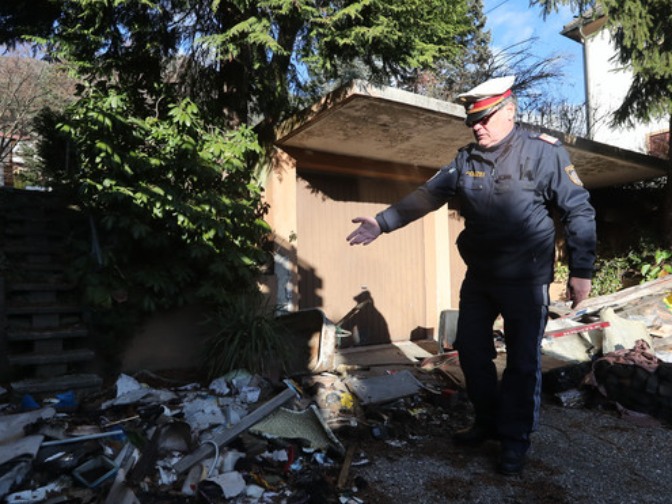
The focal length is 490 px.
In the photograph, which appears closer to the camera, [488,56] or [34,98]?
[34,98]

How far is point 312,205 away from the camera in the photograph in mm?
5941

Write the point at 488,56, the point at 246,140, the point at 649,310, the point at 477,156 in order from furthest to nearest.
the point at 488,56 → the point at 649,310 → the point at 246,140 → the point at 477,156

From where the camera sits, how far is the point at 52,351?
3955 millimetres

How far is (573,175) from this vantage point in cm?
262

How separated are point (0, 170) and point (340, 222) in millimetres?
9234

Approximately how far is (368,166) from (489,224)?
3.92 m

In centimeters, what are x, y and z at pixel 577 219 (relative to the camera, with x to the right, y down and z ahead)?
(117, -16, 250)

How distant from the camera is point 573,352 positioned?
504 cm

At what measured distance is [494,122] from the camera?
2681mm

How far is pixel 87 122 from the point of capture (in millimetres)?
3735

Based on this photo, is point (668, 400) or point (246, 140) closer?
point (668, 400)

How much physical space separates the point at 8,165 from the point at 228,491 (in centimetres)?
1007

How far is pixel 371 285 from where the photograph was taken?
647cm

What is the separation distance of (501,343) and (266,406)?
3759mm

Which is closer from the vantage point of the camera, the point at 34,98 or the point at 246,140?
the point at 246,140

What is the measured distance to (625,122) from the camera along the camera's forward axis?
7.26 metres

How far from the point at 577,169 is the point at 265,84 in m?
4.79

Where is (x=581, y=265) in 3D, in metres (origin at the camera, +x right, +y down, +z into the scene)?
(1.18, 0.07, 2.48)

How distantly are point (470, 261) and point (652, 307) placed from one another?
4633 mm

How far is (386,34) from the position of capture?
462 centimetres

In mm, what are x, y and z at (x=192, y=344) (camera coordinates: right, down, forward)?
(-1422, 910, 4739)

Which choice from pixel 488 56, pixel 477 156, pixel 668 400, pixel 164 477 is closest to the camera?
pixel 164 477
